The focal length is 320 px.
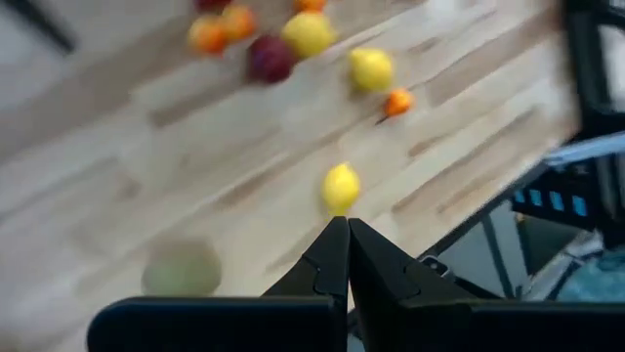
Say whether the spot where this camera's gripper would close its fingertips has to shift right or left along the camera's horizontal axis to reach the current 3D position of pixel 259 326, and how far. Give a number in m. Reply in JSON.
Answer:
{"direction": "left", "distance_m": 0.016}

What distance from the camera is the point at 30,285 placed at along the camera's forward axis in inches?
11.19

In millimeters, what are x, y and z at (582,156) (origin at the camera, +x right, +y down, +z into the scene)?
(470, -38, 548)

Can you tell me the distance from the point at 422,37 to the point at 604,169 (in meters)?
0.487

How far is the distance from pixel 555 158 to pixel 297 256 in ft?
1.643

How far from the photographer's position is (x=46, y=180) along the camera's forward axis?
0.909 feet

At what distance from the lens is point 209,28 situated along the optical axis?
28.8cm

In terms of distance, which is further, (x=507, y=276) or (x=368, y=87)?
(x=507, y=276)

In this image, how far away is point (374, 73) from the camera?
35.6cm

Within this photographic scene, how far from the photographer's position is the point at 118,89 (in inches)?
11.34

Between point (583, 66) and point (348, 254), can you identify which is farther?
point (583, 66)

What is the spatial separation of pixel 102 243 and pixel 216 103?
0.176 meters

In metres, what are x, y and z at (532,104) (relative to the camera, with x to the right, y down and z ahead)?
(0.364, -0.124, 0.522)

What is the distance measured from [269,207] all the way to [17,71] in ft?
0.825

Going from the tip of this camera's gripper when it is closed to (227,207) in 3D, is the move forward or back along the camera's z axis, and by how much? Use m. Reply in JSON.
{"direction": "forward", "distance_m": 0.236}

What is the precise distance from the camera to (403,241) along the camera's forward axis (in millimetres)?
453

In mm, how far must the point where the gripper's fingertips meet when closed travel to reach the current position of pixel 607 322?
78

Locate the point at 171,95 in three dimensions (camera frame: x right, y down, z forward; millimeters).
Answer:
(-139, -81, 306)

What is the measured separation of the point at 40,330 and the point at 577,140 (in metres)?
0.834

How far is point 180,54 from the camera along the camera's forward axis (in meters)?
0.304

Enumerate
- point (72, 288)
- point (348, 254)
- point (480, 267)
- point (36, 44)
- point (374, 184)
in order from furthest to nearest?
point (480, 267), point (374, 184), point (72, 288), point (36, 44), point (348, 254)

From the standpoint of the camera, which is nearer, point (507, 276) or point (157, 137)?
point (157, 137)

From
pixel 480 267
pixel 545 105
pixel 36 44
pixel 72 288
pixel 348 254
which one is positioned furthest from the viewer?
pixel 480 267

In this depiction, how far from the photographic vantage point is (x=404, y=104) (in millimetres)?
393

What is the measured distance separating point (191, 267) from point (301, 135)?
7.41 inches

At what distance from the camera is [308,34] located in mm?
315

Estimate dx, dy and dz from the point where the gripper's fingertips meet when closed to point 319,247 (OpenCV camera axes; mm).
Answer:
(-9, -2, -30)
